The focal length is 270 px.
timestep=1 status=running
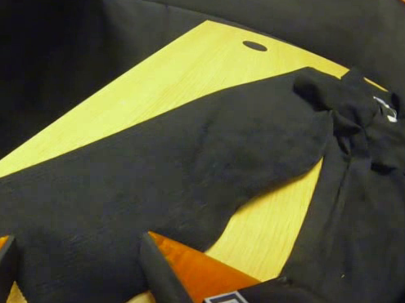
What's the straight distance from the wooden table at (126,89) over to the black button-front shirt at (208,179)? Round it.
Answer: The segment joining the wooden table at (126,89) and the black button-front shirt at (208,179) has a length of 0.15 m.
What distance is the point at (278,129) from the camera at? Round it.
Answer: The estimated depth of the point at (278,129) from the camera is 0.26 m.
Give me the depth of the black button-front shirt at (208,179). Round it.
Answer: The range from the camera to the black button-front shirt at (208,179) is 0.19 m.
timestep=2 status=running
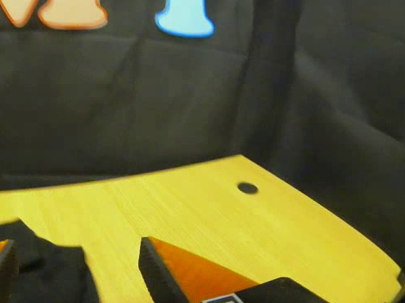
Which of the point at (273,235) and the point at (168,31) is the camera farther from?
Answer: Comparing the point at (273,235) with the point at (168,31), the object at greater depth is the point at (168,31).
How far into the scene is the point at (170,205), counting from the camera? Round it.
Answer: From the viewpoint of this photo, the point at (170,205) is 0.49 m away.
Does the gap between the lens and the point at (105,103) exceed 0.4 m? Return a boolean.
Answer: True
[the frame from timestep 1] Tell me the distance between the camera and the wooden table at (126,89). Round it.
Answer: From the look of it, the wooden table at (126,89) is 0.26 m from the camera.
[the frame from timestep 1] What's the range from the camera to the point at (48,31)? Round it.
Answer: The range from the camera to the point at (48,31) is 0.46 m.
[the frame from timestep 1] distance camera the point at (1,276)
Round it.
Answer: The camera is separated from the point at (1,276) by 0.08 m.
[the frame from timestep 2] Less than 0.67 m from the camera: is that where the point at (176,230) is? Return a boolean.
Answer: True
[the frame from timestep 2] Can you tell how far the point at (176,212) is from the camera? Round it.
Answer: The z-distance from the camera to the point at (176,212) is 0.47 m.
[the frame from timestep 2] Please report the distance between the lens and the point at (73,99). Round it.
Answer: The depth at the point at (73,99) is 0.47 m.
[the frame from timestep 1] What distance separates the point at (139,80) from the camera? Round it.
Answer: Along the camera's viewing axis, the point at (139,80) is 0.28 m out.
